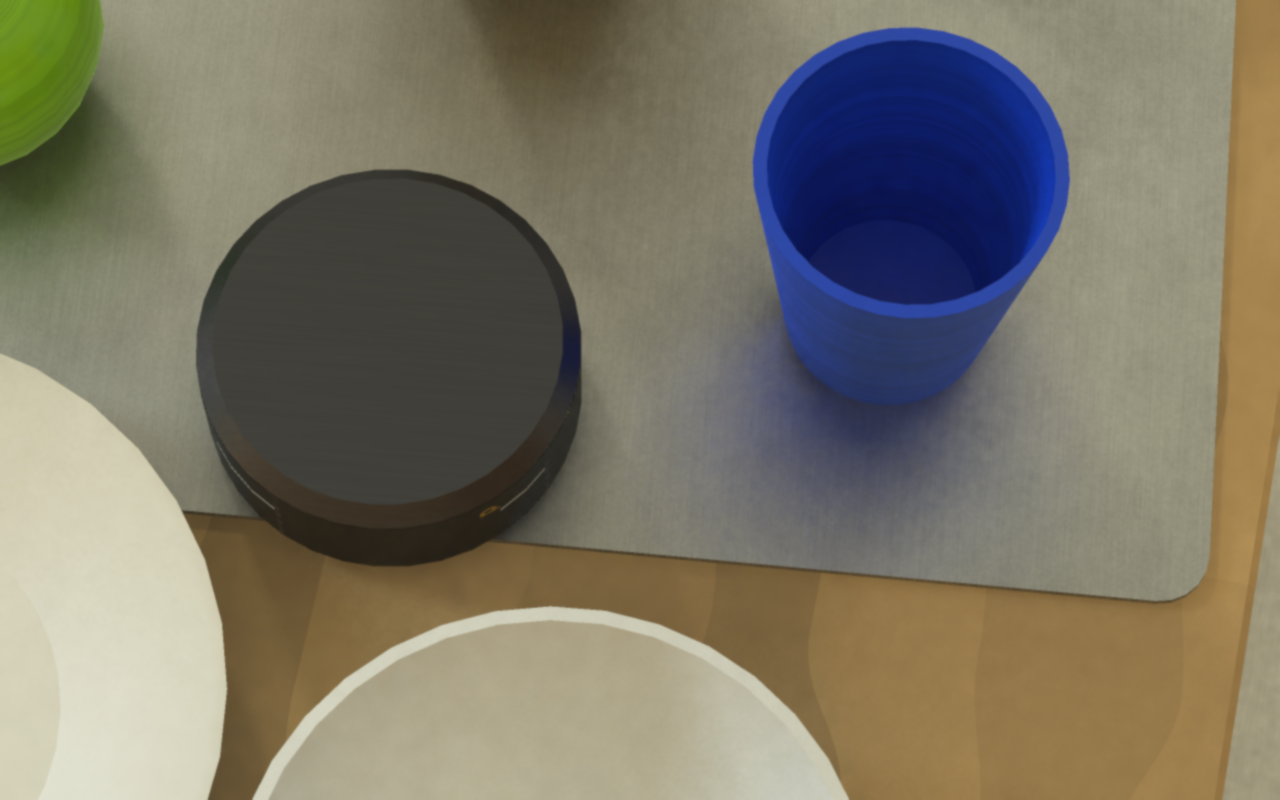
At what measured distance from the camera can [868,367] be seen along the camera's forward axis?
889 mm

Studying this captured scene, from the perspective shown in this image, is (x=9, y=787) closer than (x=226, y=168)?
Yes

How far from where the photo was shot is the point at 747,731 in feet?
2.852

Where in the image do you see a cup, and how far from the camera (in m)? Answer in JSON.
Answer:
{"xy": [905, 206], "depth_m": 0.926}

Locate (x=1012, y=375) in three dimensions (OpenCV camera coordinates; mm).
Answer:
(85, -6, 923)

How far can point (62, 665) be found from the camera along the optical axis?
892 mm

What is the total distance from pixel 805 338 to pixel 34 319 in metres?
0.178

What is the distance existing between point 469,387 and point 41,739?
0.122 m

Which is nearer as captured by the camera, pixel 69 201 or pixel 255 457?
pixel 255 457

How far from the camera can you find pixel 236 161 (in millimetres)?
940

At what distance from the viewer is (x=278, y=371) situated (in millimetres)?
884

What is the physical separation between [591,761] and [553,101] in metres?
0.161

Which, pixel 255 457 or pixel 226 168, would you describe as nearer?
pixel 255 457

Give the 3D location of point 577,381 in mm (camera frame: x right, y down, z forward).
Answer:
(-14, -4, 890)

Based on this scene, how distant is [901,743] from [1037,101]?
0.480ft

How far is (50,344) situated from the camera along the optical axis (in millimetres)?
924

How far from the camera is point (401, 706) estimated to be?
87.3 cm

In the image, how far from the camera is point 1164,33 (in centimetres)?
95.4
